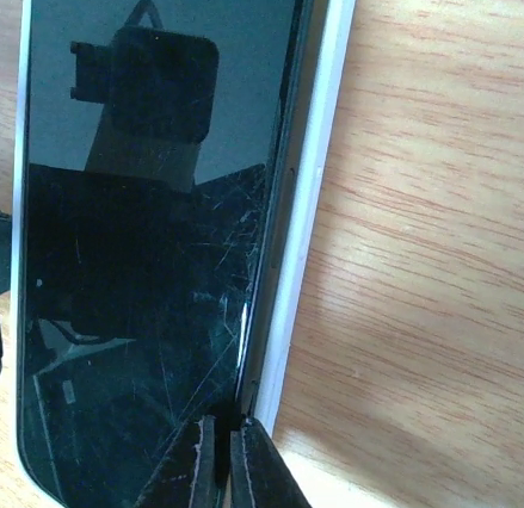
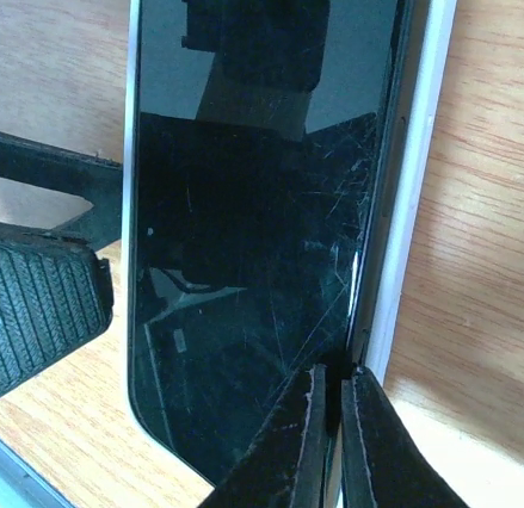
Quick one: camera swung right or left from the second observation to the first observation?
right
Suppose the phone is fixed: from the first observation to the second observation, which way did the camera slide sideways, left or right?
left
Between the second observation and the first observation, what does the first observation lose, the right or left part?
left
